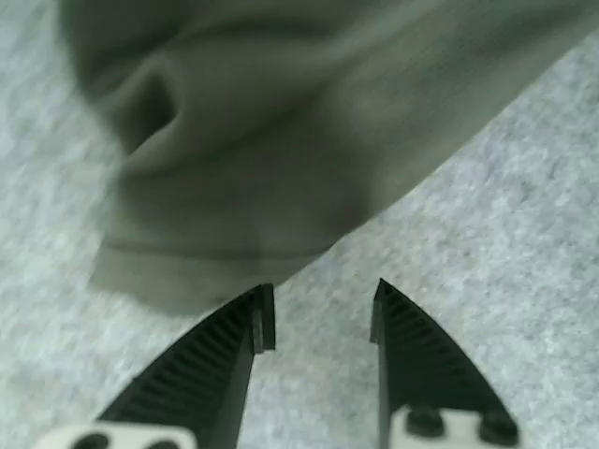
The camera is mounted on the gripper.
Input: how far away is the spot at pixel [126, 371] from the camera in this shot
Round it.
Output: Approximately 7 inches.
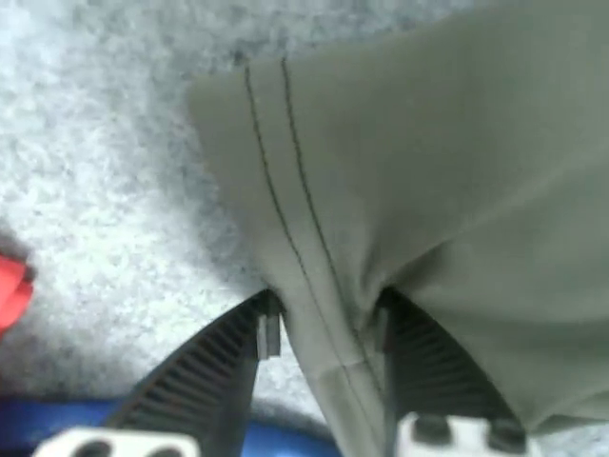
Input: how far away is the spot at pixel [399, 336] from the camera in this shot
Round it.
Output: Approximately 4 inches.
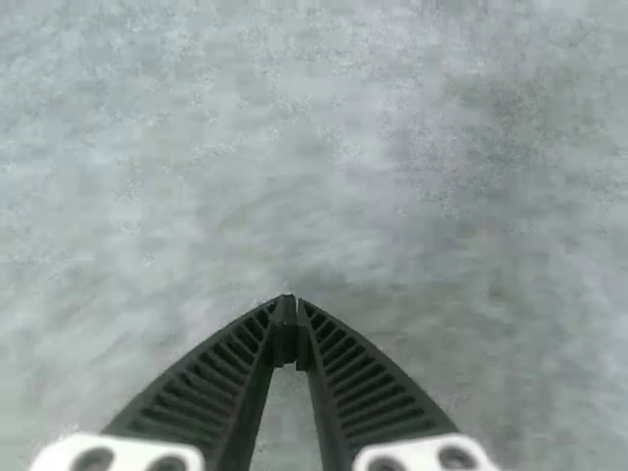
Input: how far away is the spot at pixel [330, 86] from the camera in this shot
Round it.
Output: Approximately 6 inches.
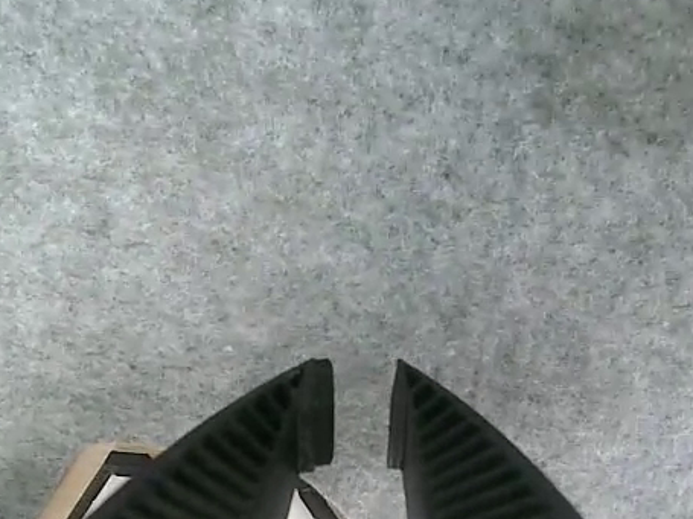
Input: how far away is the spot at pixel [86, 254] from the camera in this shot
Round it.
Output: Approximately 8 inches.
